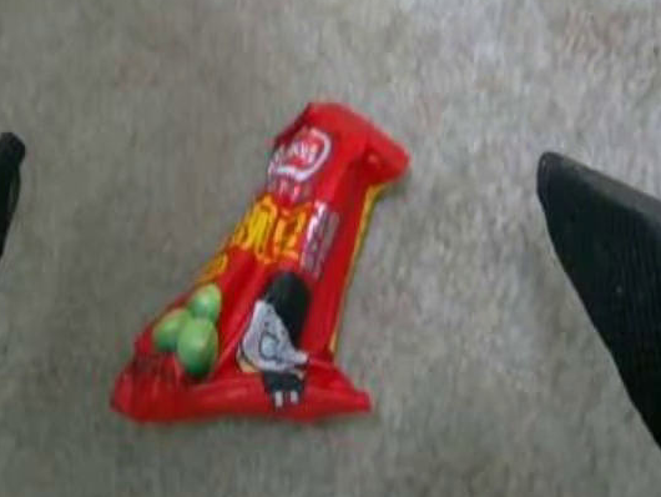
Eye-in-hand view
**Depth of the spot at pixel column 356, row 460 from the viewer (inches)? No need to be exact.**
6

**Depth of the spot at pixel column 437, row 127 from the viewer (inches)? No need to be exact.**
6

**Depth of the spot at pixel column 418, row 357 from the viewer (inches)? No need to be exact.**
6

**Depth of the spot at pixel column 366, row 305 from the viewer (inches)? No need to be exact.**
6

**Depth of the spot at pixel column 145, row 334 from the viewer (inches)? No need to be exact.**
5

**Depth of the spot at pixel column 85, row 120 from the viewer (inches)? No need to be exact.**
6

